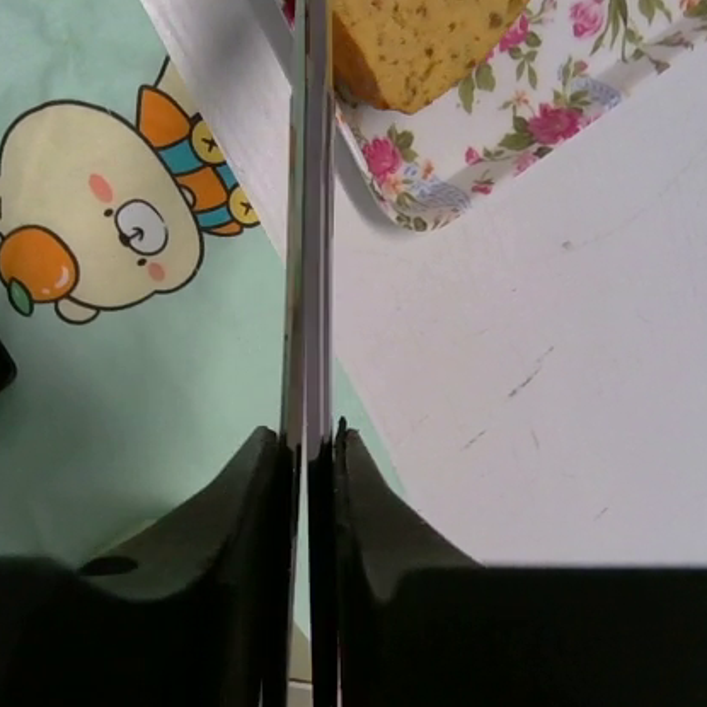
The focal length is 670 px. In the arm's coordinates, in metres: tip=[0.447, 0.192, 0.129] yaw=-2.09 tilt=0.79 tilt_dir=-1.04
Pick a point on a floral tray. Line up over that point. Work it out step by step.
Floral tray: at (614, 12)
Where the gripper would land: (185, 354)
Gap right in the image ≈ 0.191 m
Gap up in the image ≈ 0.138 m
Image right, in the arm's axes = (cos(yaw), sin(yaw)) = (cos(-2.09), sin(-2.09)) = (-0.496, -0.868)
Image up, in the arm's axes = (-sin(yaw), cos(yaw)) = (0.868, -0.496)
Move = gap right · image right + gap up · image up = 0.191 · (-0.496, -0.868) + 0.138 · (0.868, -0.496) = (0.025, -0.234) m
New position = tip + move = (0.447, 0.192) + (0.025, -0.234) = (0.472, -0.042) m
Distance to move = √(0.025² + (-0.234)²) = 0.235 m
Lined up to begin with (within 0.02 m)? 0.235 ≥ 0.02, so no
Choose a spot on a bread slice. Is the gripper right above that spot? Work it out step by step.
Bread slice: at (421, 16)
Where the gripper would land: (185, 354)
Gap right in the image ≈ 0.071 m
Gap up in the image ≈ 0.113 m
Image right, in the arm's axes = (cos(yaw), sin(yaw)) = (cos(-2.09), sin(-2.09)) = (-0.496, -0.868)
Image up, in the arm's axes = (-sin(yaw), cos(yaw)) = (0.868, -0.496)
Move = gap right · image right + gap up · image up = 0.071 · (-0.496, -0.868) + 0.113 · (0.868, -0.496) = (0.063, -0.118) m
New position = tip + move = (0.447, 0.192) + (0.063, -0.118) = (0.510, 0.074) m
Distance to move = √(0.063² + (-0.118)²) = 0.134 m
Lined up (within 0.02 m)? 0.134 ≥ 0.02, so no
